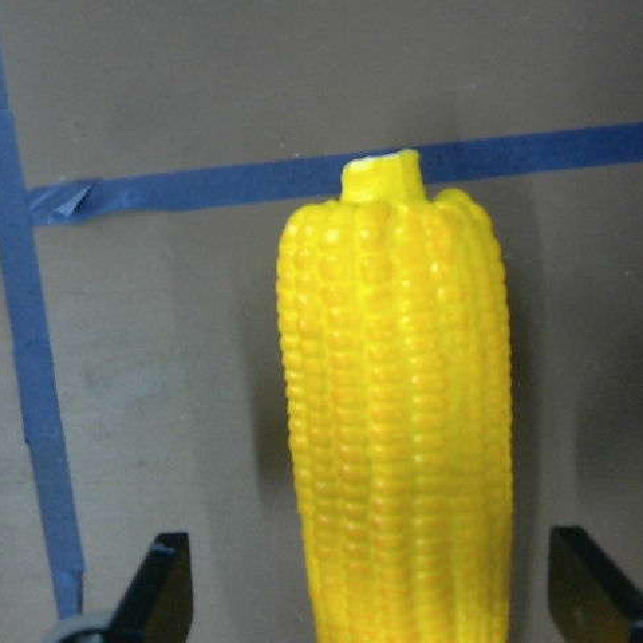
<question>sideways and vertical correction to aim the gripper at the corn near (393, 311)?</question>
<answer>Right by 0.1 inches; up by 2.5 inches</answer>
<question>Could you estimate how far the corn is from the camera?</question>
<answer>4.8 inches</answer>
